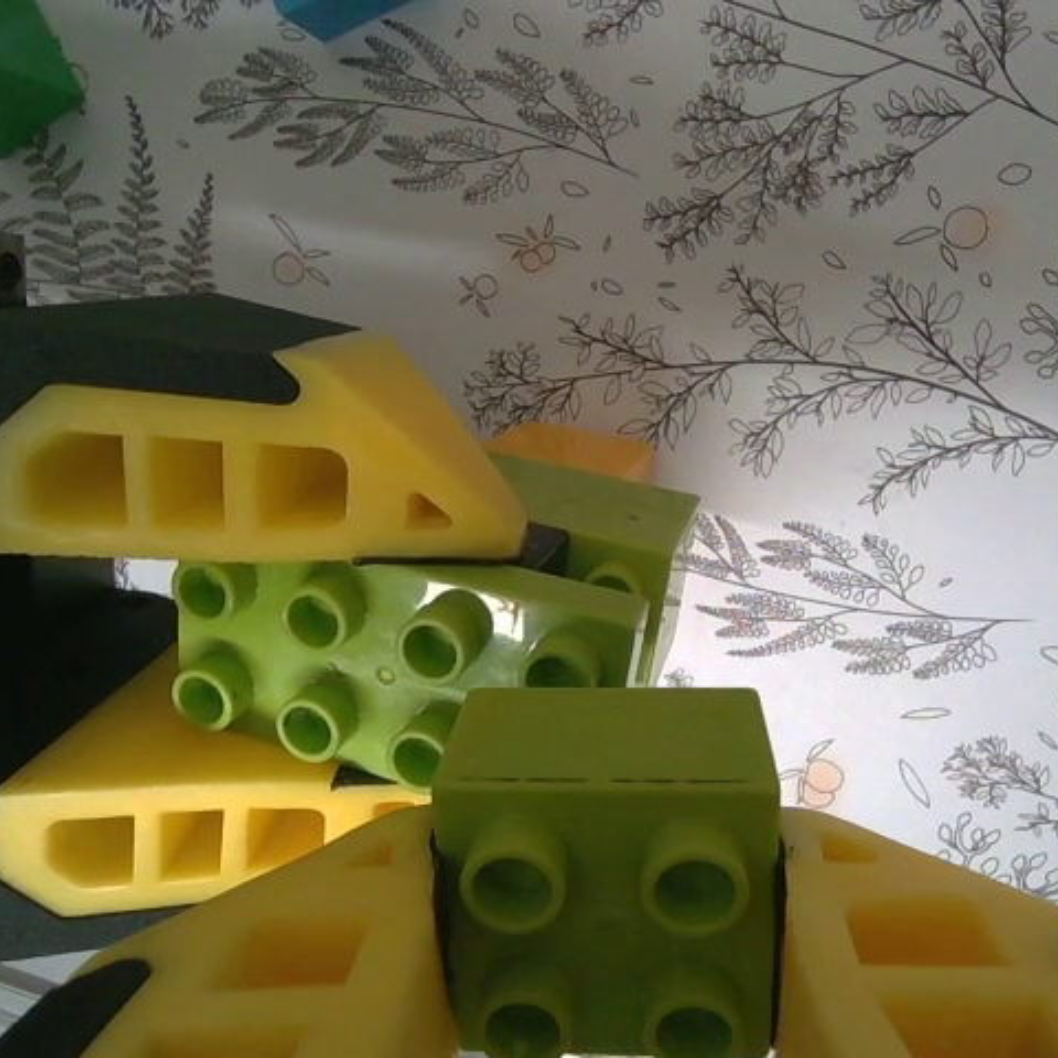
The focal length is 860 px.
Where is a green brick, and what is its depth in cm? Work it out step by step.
Position in the image: (602, 816)
Edges: (437, 872), (779, 872)
Size in the image = 779 − 437 = 342 px
Physical size ≈ 3.1 cm
Depth = focal length × physical size / size in the image = 860 × 3.1 / 342 = 7.8 cm
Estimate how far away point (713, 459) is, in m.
0.205
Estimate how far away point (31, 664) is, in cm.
13.2
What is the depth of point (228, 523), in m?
0.101
